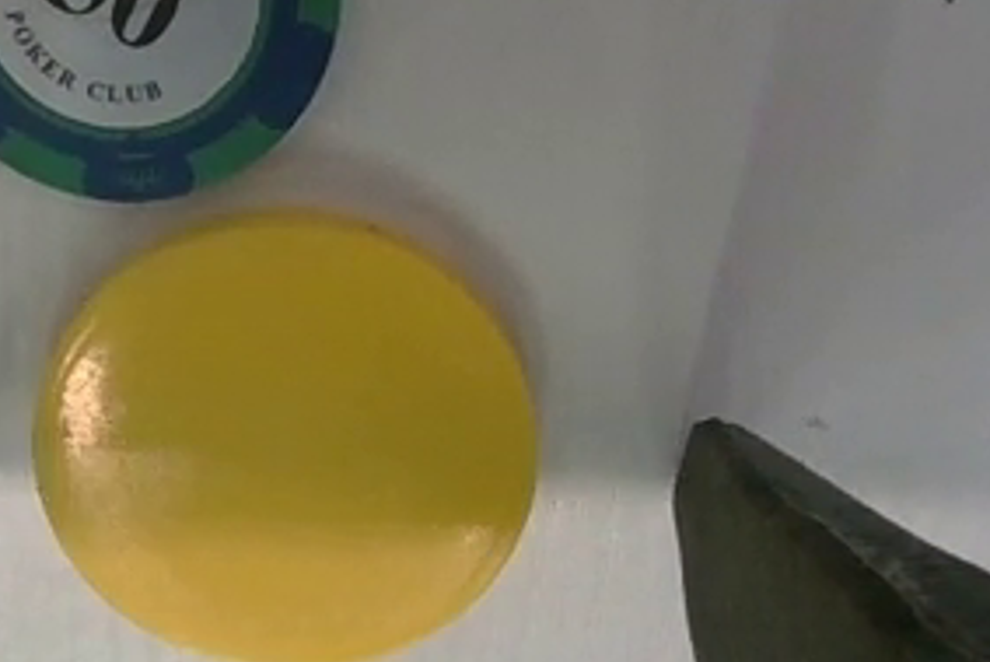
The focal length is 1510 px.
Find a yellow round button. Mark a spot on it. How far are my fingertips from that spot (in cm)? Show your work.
Where the fingertips would meet: pixel (323, 449), depth: about 14.9 cm
Yellow round button: pixel (288, 450), depth: about 14.9 cm
Forward = object depth - fingertip depth = 14.9 - 14.9 = 0.0 cm
Right of the fingertips: about -0.3 cm
Down from the fingertips: about 0.0 cm
Distance = sqrt(forward^2 + right^2 + down^2) = sqrt(0.0^2 + (-0.3)^2 + 0.0^2) = 0.3 cm
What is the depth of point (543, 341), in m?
0.15
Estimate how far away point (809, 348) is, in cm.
14.8
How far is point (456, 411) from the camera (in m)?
0.15
